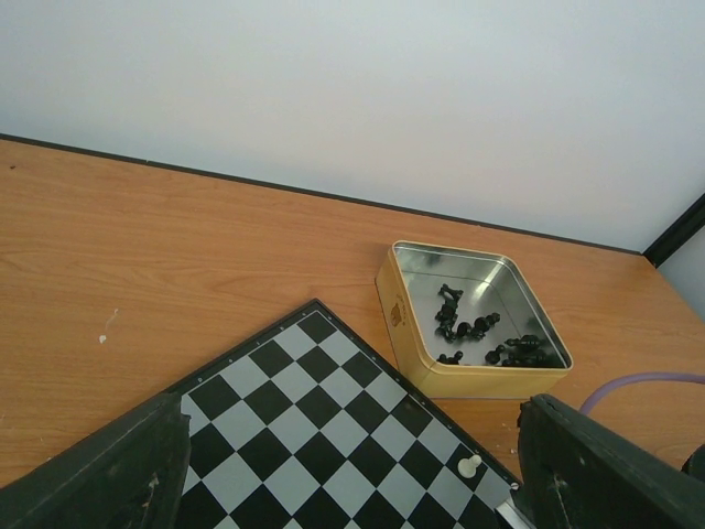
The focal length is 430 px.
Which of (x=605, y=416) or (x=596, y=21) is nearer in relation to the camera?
(x=605, y=416)

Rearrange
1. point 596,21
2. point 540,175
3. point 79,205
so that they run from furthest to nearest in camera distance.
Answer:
point 540,175 → point 596,21 → point 79,205

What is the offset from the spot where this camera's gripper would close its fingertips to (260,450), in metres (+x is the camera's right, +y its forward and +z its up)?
(-0.071, 0.242, -0.110)

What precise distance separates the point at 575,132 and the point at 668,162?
0.20m

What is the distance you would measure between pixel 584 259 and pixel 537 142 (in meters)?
0.23

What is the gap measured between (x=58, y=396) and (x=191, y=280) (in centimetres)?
16.3

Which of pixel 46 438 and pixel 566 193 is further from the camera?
pixel 566 193

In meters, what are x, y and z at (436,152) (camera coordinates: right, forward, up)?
(0.136, 0.666, 0.175)

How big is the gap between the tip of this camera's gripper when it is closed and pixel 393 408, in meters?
0.33

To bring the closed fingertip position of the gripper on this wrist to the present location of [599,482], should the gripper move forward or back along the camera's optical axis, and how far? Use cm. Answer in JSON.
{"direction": "back", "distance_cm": 3.7}

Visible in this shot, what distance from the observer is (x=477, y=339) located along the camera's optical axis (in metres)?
0.52

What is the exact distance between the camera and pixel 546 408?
0.08m

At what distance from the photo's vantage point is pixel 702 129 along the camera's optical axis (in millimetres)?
691

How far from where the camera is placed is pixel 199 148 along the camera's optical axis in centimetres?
61.7

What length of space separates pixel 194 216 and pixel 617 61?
2.009 ft

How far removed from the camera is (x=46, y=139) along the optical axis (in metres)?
0.58

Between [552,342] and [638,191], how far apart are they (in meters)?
0.46

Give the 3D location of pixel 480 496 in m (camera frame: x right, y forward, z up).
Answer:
(0.112, 0.364, -0.197)

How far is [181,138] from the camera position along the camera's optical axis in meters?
0.60

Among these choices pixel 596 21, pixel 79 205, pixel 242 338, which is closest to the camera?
pixel 242 338

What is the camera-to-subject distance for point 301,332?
434mm

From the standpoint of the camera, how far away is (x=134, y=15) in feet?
1.61

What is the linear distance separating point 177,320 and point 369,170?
382mm

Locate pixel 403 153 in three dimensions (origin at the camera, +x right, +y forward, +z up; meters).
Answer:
(0.084, 0.661, 0.172)

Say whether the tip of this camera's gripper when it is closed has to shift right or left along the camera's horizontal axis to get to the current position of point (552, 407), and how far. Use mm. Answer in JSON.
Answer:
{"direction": "right", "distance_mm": 37}

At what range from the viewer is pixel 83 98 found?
54.8cm

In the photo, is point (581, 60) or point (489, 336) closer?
point (489, 336)
